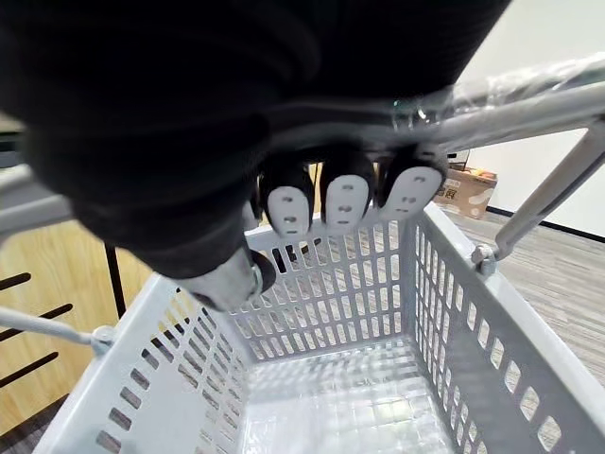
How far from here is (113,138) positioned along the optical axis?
0.160 feet

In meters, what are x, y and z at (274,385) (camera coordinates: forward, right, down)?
(0.353, -0.025, 0.182)

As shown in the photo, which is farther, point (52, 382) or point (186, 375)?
point (52, 382)

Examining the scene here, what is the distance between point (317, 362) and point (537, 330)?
28.1 cm

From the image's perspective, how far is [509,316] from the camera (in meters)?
0.132

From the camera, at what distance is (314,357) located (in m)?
0.371

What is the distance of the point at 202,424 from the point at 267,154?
0.270 m

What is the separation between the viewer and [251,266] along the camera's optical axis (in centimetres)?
9.6

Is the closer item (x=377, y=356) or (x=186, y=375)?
(x=186, y=375)

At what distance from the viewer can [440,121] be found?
0.230 feet

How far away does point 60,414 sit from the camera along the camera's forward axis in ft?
0.490

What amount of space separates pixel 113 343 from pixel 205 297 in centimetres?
14.3

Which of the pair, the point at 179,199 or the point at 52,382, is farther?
the point at 52,382

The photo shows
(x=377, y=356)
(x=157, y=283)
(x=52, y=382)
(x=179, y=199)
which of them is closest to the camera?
(x=179, y=199)

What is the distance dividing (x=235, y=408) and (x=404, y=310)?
21.9cm

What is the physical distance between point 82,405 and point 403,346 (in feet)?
1.048

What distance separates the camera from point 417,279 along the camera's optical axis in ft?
0.943

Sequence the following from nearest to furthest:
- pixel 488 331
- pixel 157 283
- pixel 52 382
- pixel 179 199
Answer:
pixel 179 199 < pixel 488 331 < pixel 157 283 < pixel 52 382

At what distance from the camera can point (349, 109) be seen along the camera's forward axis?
6.7cm

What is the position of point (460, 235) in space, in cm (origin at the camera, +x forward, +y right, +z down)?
(19.4, 11.3, -0.2)

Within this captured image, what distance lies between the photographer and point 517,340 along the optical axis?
127mm

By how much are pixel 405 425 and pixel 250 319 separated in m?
0.197

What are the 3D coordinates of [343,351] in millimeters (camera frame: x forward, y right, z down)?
(367, 62, 146)
